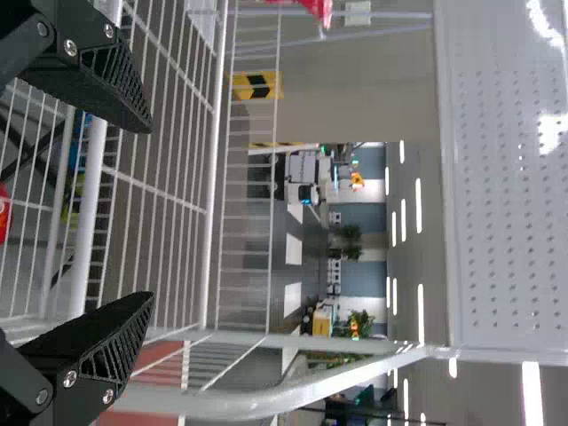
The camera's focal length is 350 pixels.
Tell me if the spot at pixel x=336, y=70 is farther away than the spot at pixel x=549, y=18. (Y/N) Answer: Y.
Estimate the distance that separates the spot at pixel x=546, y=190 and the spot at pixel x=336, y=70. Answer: 1.342 metres.
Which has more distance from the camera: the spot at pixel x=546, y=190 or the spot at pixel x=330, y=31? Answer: The spot at pixel x=330, y=31.
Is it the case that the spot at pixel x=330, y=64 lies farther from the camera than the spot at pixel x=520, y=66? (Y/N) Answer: Y.
